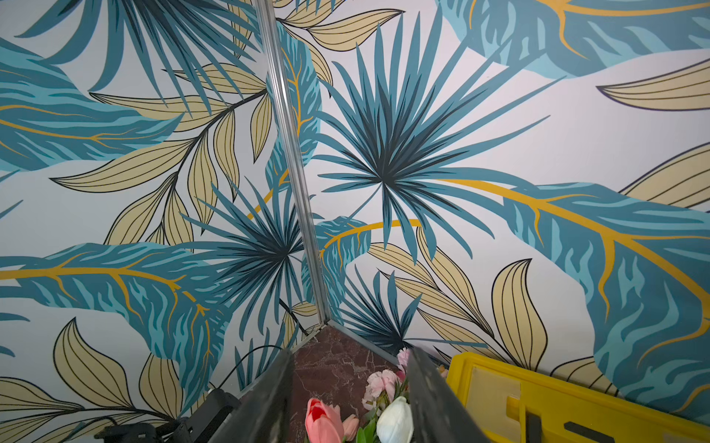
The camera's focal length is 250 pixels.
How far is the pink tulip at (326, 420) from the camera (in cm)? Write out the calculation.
True span: about 3.4 cm
Edge pixels: (305, 420), (340, 420)
Span in pixels = 340 - 305 = 35 px
Distance = focal length * true span / span in pixels = 250 * 3.4 / 35 = 24.3 cm
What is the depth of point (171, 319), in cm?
57.3
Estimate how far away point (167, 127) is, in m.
0.526
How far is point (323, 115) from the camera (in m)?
0.636
